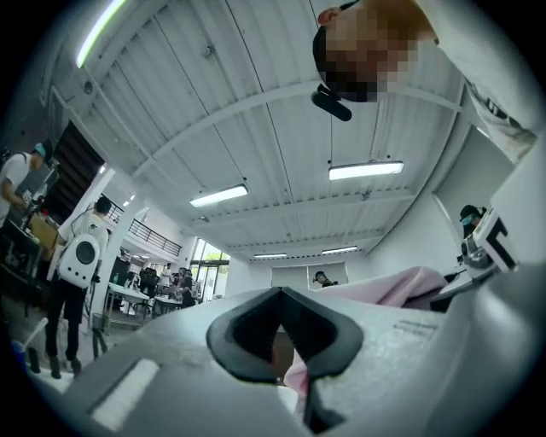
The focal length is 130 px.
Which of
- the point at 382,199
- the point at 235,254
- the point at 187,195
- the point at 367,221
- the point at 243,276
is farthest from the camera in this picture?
the point at 243,276

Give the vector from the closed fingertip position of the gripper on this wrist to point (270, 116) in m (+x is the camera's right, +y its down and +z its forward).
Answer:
(-0.076, -1.284, 1.152)

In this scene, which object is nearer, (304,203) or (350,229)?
(304,203)

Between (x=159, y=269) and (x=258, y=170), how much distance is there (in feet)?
30.50

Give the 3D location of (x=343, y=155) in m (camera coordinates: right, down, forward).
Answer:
(0.978, -0.966, 1.648)

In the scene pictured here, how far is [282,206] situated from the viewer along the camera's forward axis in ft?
8.44

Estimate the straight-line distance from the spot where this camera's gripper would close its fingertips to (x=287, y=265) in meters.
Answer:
5.72

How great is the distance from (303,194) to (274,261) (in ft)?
13.77

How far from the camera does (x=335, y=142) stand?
4.878 feet

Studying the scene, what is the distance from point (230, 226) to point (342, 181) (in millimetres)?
2855

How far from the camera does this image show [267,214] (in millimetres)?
2593

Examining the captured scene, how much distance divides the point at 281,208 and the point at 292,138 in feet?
4.43

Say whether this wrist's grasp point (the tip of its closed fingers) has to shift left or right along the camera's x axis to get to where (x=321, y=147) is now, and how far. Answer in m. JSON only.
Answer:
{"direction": "right", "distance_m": 0.602}

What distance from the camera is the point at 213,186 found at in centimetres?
218.7

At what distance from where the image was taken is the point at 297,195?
7.794 ft

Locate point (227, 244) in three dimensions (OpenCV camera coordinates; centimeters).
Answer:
(-179.0, 84.1, 446.9)

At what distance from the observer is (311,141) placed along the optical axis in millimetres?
1510

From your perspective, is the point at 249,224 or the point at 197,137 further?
the point at 249,224

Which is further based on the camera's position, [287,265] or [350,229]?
[287,265]

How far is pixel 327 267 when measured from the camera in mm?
5063

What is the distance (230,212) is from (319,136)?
7.636 feet

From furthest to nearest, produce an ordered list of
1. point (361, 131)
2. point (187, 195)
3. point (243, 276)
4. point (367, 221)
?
point (243, 276)
point (367, 221)
point (187, 195)
point (361, 131)

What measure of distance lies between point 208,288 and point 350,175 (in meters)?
7.63

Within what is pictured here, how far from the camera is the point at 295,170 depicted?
192.2cm

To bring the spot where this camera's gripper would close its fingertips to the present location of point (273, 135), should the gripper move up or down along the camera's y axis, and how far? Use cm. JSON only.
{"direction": "up", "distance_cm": 115.4}

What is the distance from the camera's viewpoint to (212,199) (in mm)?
2026

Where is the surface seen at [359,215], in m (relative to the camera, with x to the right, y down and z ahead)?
(2.024, -0.146, 2.832)
